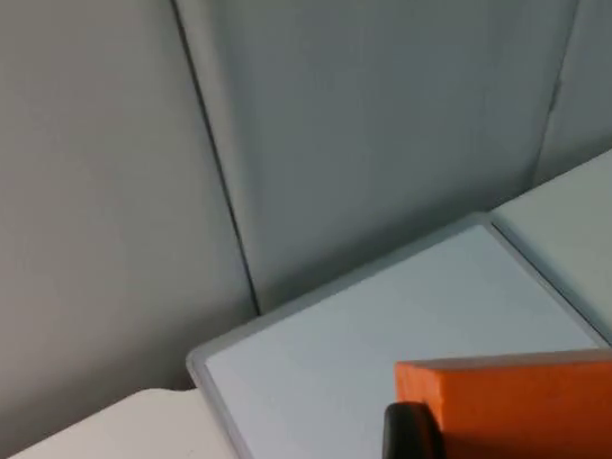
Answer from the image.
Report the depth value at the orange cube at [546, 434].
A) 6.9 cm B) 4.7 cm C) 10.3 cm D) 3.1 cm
C)
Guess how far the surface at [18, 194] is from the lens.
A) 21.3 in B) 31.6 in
A)
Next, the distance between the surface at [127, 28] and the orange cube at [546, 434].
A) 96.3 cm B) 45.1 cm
B)
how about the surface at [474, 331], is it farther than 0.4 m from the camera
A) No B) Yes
B)
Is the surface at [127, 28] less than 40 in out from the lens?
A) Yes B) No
A)
